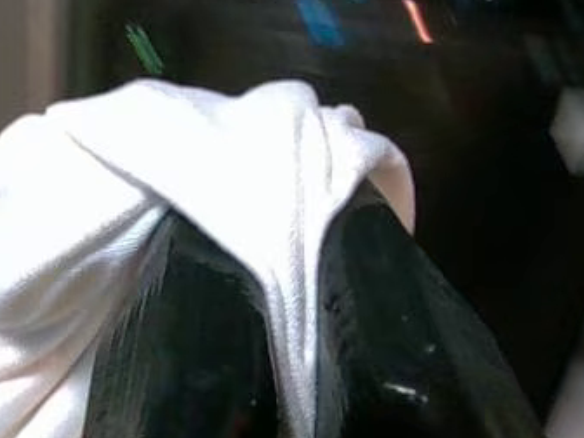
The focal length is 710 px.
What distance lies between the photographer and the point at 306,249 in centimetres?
7.3

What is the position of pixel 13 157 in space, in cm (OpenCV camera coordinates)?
(-3.8, -0.8, 9.2)

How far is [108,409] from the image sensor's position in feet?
0.204

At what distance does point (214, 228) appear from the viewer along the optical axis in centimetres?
7.3

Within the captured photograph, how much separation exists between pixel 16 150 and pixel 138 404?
48mm

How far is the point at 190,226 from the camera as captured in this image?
3.01 inches

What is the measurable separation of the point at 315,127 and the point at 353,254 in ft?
0.074

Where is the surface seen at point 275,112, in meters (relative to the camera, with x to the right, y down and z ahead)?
(-0.002, -0.014, 0.089)

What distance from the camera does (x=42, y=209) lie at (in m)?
0.087

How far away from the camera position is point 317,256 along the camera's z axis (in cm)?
7.3

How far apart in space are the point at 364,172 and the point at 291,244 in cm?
1.7

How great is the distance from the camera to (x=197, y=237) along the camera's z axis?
7.4 centimetres

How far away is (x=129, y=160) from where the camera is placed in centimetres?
8.2

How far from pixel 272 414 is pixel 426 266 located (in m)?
0.021

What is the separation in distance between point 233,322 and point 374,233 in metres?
0.018

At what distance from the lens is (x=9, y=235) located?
8.9 cm

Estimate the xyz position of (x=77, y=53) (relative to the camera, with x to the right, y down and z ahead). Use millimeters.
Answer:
(-237, -182, 740)

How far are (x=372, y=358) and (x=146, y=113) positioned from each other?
45mm
